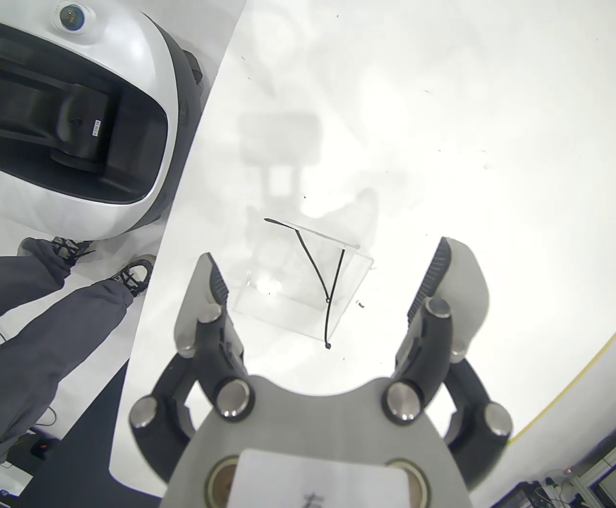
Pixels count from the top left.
> Estimate how far from the lens the point at <307, 240> is. Report lengths in m. Reply in plain English.
Its depth is about 0.224 m.
> distance from camera to the point at <340, 263>, in m? Reply in plain English.
Close to 0.232 m.
> Could you work out the distance between the point at <446, 57> and the point at <536, 372>, in m? Reply in plain English.
About 0.406 m.
